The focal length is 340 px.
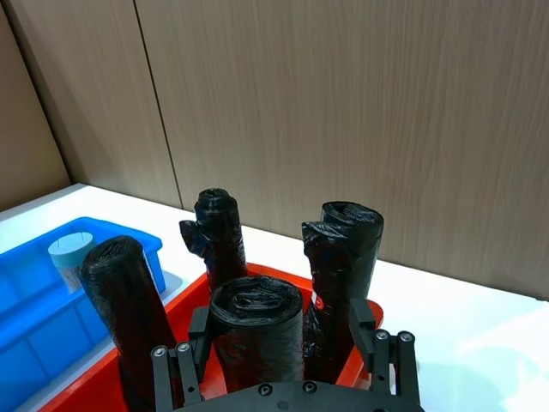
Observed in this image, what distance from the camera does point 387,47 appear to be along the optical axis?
1.166 ft

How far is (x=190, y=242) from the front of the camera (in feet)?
1.006

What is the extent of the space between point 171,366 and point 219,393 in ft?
0.649

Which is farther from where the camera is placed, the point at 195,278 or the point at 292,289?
the point at 195,278

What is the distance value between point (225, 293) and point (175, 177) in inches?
19.65

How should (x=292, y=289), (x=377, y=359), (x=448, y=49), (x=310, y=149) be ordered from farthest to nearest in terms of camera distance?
(x=310, y=149)
(x=448, y=49)
(x=292, y=289)
(x=377, y=359)

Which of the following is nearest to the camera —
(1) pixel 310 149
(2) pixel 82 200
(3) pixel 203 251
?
(3) pixel 203 251

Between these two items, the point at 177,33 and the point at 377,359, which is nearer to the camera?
the point at 377,359

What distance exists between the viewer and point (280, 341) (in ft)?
0.545

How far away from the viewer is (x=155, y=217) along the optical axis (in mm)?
647

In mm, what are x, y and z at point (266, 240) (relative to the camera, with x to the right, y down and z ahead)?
(-11, 55, 540)

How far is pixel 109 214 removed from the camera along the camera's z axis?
0.684 m

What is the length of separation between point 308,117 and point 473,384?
0.335 m

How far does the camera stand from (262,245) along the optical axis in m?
0.530

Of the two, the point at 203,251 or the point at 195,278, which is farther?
the point at 195,278

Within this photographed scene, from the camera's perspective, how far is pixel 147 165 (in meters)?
0.672

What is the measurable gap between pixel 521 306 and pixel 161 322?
14.64 inches

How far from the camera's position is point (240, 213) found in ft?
1.915

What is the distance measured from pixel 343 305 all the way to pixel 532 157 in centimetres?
24.4

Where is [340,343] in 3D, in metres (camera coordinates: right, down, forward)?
(0.053, 0.109, 0.267)

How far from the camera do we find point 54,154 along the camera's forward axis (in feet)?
2.715

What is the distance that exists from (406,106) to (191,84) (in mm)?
325

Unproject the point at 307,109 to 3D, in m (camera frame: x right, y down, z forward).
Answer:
(0.045, -0.125, 0.436)
